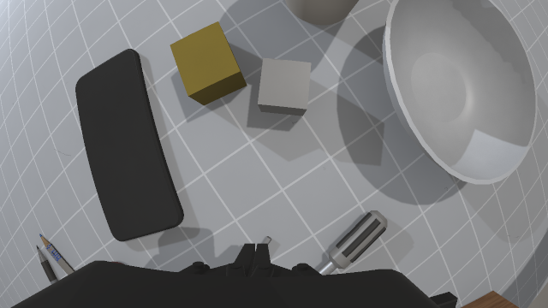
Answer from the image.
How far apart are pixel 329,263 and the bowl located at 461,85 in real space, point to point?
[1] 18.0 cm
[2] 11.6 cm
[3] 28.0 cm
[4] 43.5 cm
[1] 18.0 cm
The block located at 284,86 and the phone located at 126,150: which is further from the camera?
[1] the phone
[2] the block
[1] the phone
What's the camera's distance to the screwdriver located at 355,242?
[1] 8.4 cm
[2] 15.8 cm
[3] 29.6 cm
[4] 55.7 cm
[2] 15.8 cm
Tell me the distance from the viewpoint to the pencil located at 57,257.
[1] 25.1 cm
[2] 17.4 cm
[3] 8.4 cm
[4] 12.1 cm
[2] 17.4 cm
